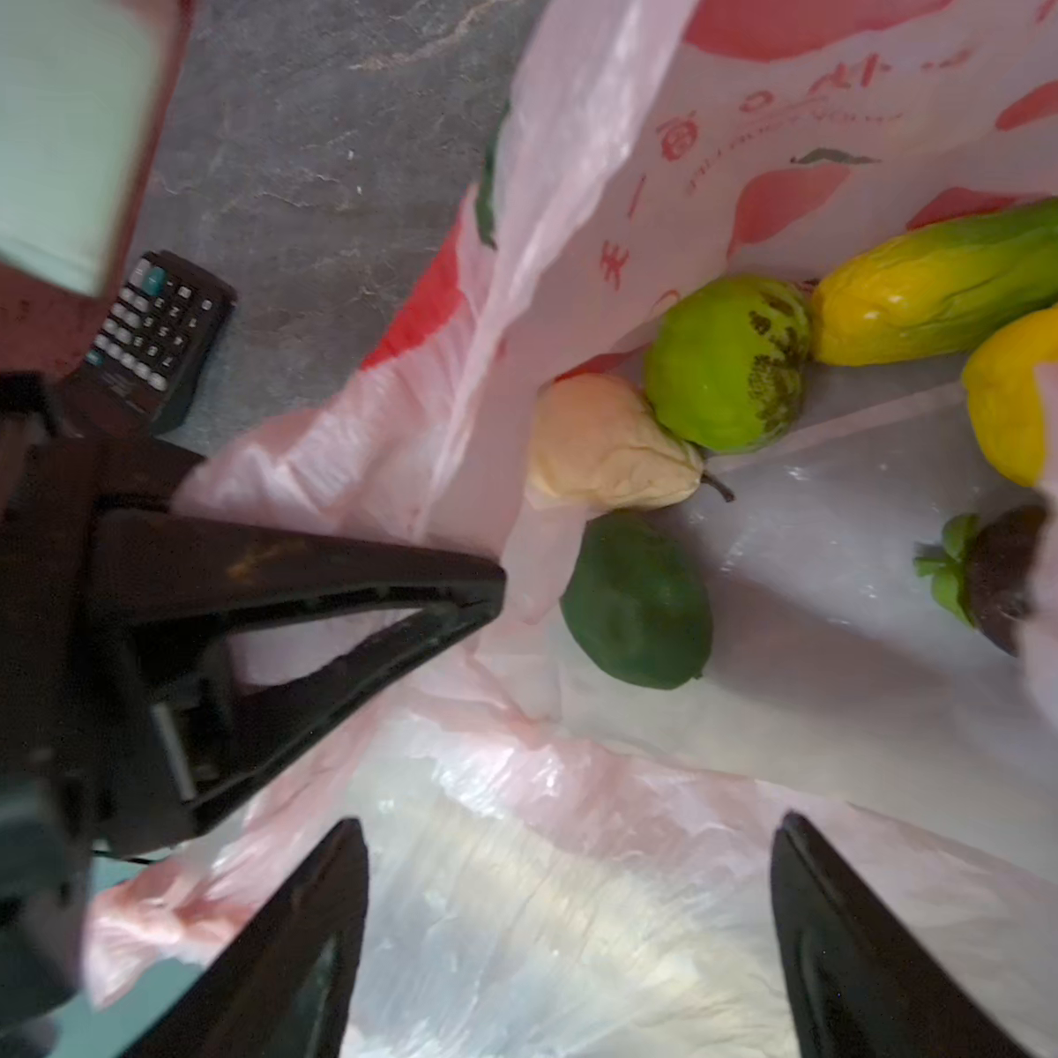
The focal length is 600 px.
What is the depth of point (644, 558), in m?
0.266
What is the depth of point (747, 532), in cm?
30.3
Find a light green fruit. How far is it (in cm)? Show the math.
Pixel: (725, 362)
Endpoints: (648, 349), (804, 376)
Apparent span = √((804 − 648)² + (376 − 349)²) = 158 px
Physical span ≈ 6.7 cm
Depth = focal length × physical span ÷ apparent span = 600 × 6.7 ÷ 158 = 25.4 cm
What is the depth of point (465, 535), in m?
0.132
